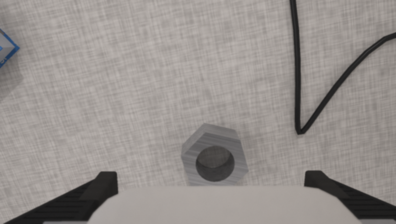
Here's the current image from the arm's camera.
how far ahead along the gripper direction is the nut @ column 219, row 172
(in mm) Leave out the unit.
29

